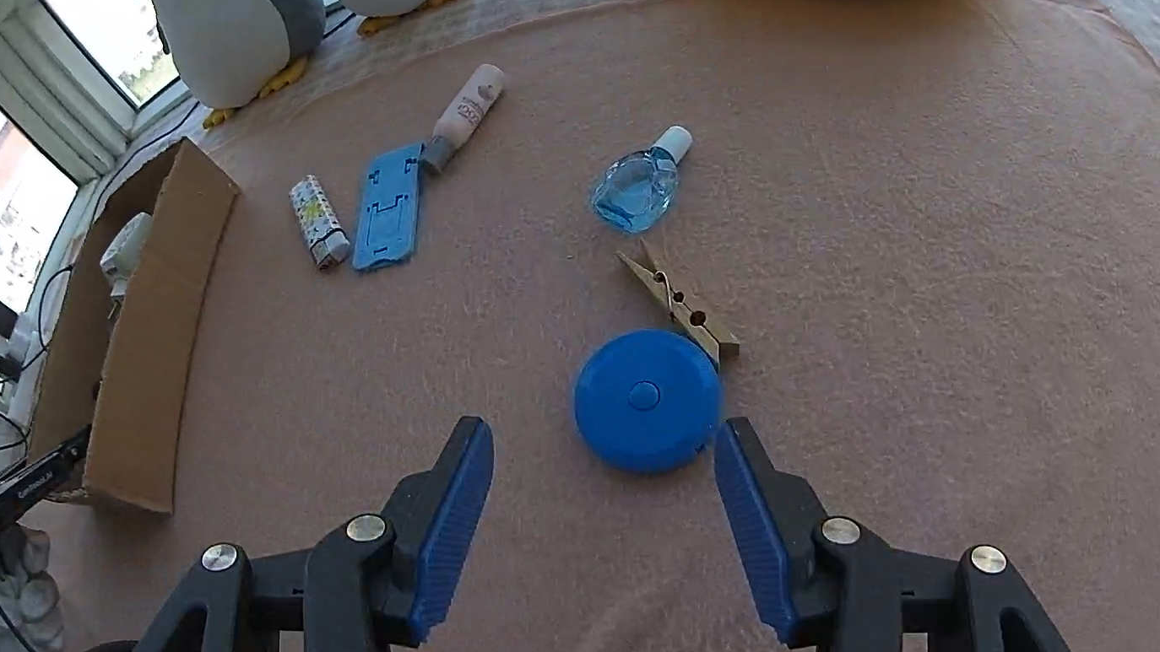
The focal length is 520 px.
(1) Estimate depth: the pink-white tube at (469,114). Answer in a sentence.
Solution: The camera is separated from the pink-white tube at (469,114) by 10.5 in.
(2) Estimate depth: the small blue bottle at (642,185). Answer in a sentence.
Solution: The camera is separated from the small blue bottle at (642,185) by 8.4 in.
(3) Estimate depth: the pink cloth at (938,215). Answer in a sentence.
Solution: The camera is separated from the pink cloth at (938,215) by 7.4 in.
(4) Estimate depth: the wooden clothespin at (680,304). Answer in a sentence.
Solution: The camera is separated from the wooden clothespin at (680,304) by 7.4 in.
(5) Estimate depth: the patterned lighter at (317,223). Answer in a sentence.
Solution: The camera is separated from the patterned lighter at (317,223) by 10.4 in.
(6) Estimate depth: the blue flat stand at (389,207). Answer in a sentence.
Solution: The camera is separated from the blue flat stand at (389,207) by 10.2 in.
